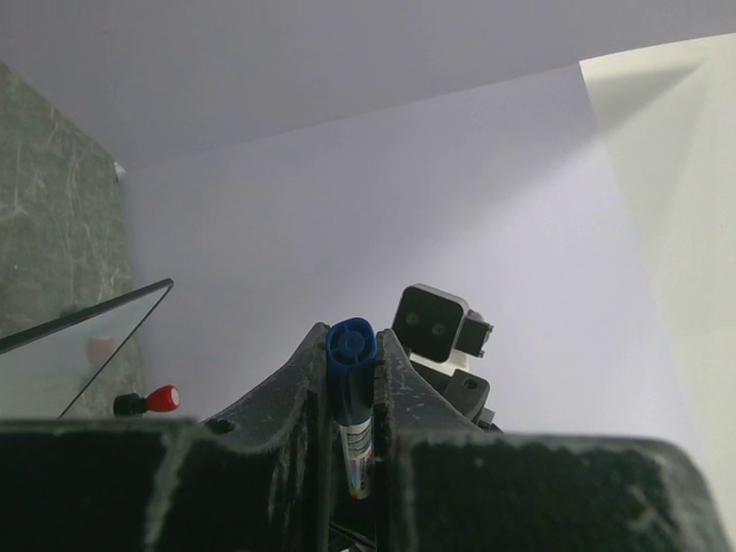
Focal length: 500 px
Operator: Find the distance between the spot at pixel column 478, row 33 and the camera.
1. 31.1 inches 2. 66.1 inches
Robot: 1
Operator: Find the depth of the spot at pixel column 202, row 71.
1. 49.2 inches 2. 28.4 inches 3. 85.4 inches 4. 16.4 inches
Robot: 2
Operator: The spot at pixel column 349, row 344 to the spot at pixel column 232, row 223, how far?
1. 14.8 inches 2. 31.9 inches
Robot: 2
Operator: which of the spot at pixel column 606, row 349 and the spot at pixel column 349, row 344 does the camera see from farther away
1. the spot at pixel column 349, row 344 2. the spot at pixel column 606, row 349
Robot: 2
